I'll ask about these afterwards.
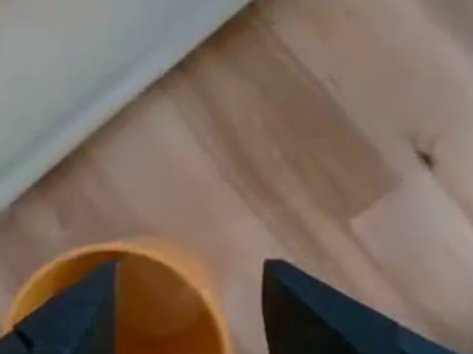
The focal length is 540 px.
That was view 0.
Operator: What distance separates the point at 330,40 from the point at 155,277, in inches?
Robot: about 5.8 inches
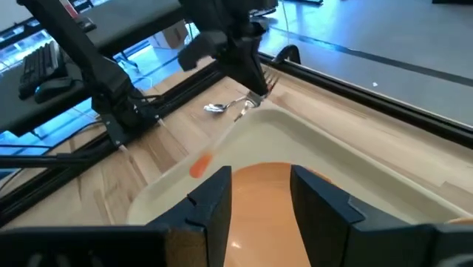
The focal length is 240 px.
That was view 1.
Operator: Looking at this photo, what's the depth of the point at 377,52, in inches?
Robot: about 80.9 inches
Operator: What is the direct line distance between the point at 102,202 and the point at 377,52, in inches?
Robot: about 90.7 inches
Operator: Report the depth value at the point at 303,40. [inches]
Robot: about 99.4 inches
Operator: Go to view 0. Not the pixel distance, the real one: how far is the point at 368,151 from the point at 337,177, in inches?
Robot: about 0.8 inches
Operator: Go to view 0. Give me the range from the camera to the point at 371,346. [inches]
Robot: about 2.9 inches
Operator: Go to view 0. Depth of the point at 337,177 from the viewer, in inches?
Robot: about 10.9 inches
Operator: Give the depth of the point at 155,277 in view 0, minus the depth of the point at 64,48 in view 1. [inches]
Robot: -6.4 inches
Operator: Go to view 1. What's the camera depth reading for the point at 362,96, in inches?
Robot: about 18.2 inches
